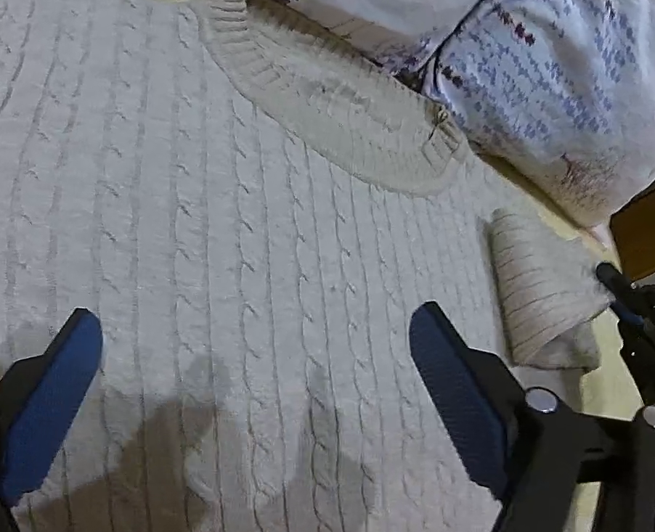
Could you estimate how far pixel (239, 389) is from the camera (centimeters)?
Around 16 centimeters.
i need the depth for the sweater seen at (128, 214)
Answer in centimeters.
16 centimeters from the camera.
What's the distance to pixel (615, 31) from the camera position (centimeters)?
Maybe 28 centimeters.
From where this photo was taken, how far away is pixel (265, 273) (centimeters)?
Its depth is about 19 centimeters.
